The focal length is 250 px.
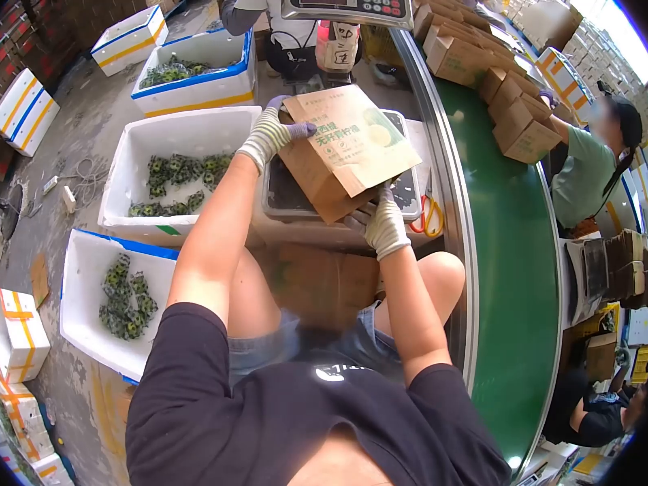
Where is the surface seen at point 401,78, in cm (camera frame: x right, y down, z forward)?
(41.9, -85.1, 105.1)

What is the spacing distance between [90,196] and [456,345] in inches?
61.07

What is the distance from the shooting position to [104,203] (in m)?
0.51

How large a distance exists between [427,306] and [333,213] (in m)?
0.23

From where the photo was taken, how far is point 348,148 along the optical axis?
395 mm

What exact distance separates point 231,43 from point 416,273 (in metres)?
1.20

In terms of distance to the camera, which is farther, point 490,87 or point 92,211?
point 92,211

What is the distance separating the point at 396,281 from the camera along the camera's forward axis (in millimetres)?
380

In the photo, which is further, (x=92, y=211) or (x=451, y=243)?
(x=92, y=211)

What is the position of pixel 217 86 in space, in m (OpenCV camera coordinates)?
(-0.379, -0.566, 0.707)

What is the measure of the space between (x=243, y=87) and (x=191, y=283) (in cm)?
80.6

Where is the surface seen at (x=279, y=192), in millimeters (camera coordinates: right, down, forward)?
(-89, -103, 494)

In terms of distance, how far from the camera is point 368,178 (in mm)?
382

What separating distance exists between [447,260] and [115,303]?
1.04 m

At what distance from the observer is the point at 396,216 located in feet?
1.32

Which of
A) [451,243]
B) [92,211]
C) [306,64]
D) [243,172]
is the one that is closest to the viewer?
[243,172]

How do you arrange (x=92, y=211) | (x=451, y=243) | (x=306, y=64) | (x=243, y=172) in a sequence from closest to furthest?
1. (x=243, y=172)
2. (x=451, y=243)
3. (x=306, y=64)
4. (x=92, y=211)

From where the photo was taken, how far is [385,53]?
3.558ft

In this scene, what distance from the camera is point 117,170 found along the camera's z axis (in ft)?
1.84

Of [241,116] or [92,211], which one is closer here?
[241,116]

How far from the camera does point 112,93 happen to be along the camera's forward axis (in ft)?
3.05

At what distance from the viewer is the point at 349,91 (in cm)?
43.7

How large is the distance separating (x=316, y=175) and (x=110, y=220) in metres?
0.58
